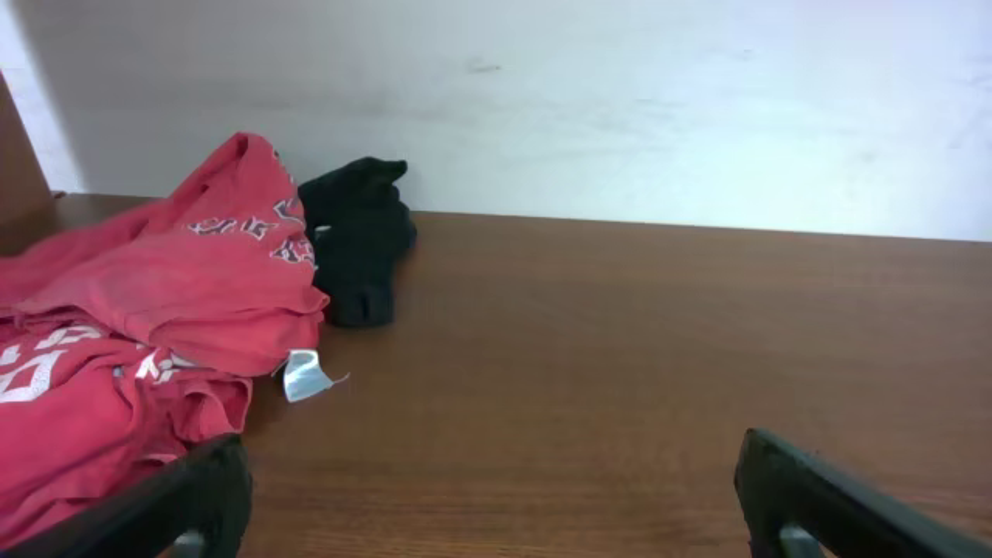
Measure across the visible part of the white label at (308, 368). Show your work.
Real size ≈ 3.2 cm
Endpoints: (300, 350), (319, 392)
Apparent size = √((319 − 300)² + (392 − 350)²) = 46 px
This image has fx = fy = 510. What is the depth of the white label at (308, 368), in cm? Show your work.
Depth = focal length × real size ÷ apparent size = 510 × 3.2 ÷ 46 = 35.5 cm
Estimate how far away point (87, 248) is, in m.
0.400
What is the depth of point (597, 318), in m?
0.431
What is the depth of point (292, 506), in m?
0.266
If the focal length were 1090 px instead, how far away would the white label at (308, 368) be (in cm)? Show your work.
Depth = focal length × real size ÷ apparent size = 1090 × 3.2 ÷ 46 = 75.8 cm
